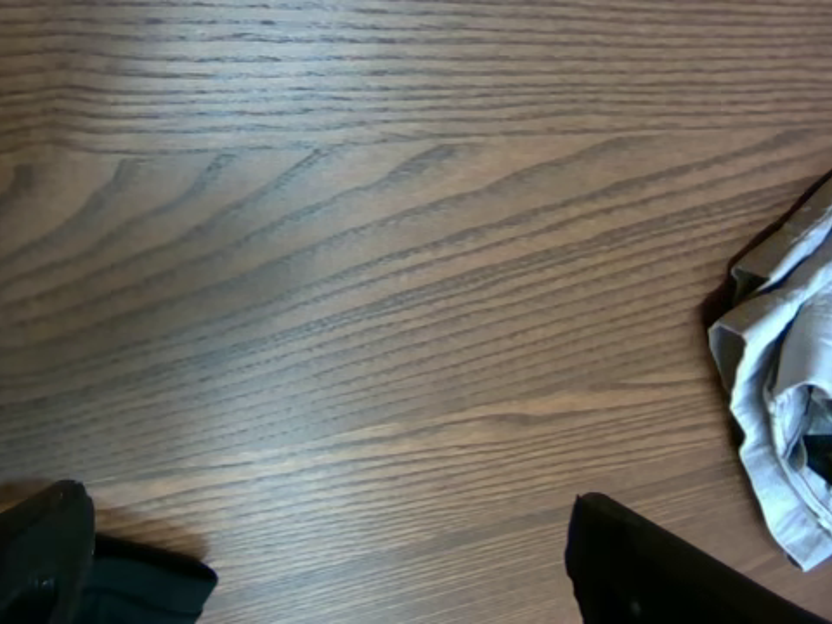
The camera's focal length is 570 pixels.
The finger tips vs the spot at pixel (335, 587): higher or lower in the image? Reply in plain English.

In the image, the finger tips appear higher than the spot at pixel (335, 587).

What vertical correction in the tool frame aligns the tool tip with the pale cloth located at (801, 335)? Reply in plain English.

The up/down offset of the pale cloth located at (801, 335) from the tool axis, in the end effector's frame, is 6.2cm down.

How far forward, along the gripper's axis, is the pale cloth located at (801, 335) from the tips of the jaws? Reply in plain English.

The remaining forward travel before the fingers are even with the pale cloth located at (801, 335) is 18.0cm.

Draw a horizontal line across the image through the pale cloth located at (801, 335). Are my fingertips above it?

No.

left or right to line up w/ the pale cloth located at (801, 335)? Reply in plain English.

Relative to my fingers, the pale cloth located at (801, 335) is on my right.

